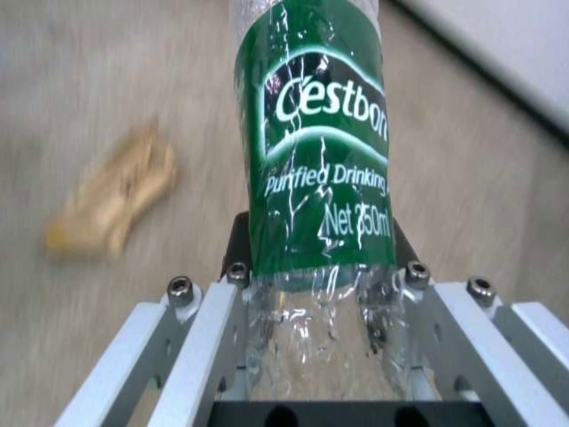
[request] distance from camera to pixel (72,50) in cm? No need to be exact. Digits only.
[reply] 50
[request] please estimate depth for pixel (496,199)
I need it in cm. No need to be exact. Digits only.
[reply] 64
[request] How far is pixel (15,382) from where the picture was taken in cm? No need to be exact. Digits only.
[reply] 30
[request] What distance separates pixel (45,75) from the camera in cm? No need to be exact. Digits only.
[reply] 46
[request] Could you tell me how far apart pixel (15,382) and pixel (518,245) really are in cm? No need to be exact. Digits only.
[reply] 83
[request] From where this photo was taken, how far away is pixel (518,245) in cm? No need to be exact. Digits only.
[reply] 60
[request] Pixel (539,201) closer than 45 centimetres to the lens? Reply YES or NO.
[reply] NO.
